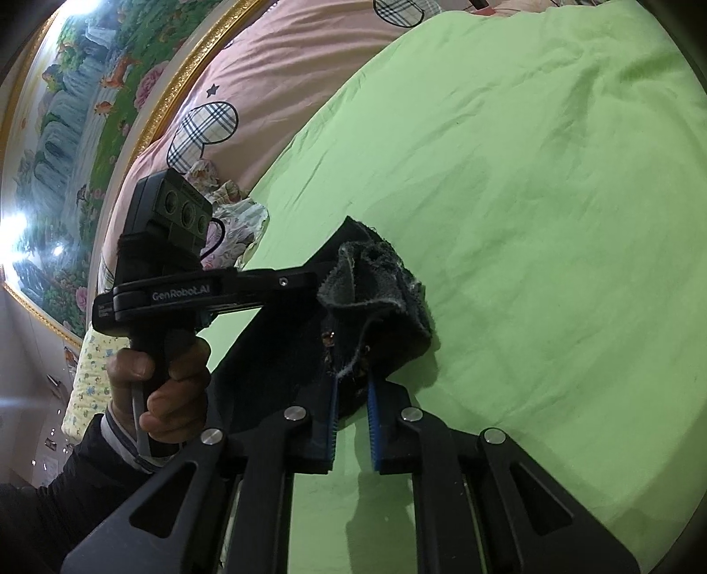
[request] Where in the image do you see a green sheet, and how far from the camera (in metres)?
[reply] [530, 199], 0.095 meters
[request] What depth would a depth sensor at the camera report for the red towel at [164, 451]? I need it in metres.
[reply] I don't see the red towel anywhere in the frame.
